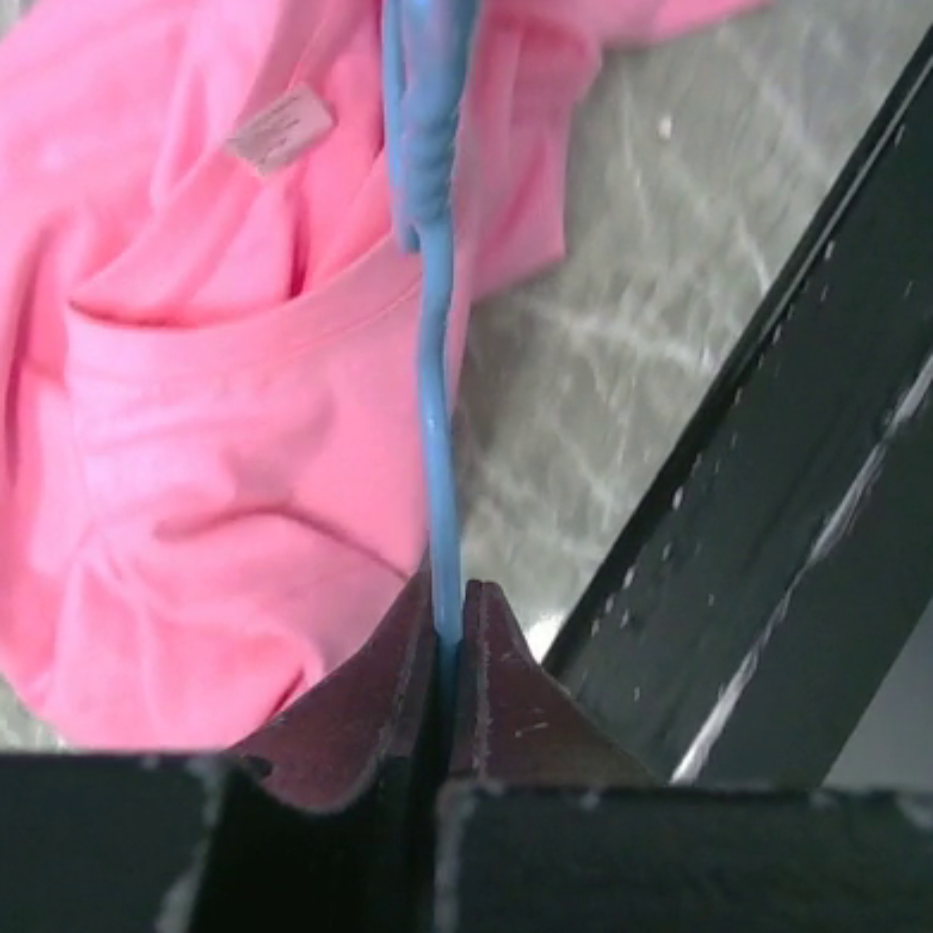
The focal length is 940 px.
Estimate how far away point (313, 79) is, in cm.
32.9
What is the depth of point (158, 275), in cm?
32.4
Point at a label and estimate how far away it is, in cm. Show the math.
Position in the image: (282, 130)
Endpoints: (246, 159), (319, 101)
Apparent size = sqrt((319 - 246)^2 + (159 - 101)^2) = 93 px
Physical size: about 3.5 cm
Depth = focal length * physical size / apparent size = 940 * 3.5 / 93 = 35.4 cm
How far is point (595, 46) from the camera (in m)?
0.368
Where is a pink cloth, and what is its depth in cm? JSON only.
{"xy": [103, 361], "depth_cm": 31.5}
